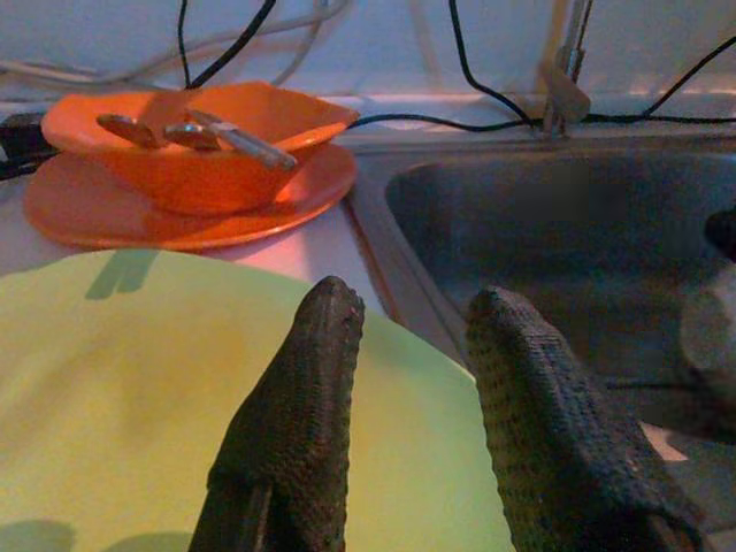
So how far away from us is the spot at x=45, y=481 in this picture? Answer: 135 millimetres
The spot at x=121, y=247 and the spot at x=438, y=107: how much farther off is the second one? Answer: 251 millimetres
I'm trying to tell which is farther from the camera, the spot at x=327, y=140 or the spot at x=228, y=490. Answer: The spot at x=327, y=140
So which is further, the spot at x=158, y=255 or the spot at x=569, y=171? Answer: The spot at x=569, y=171
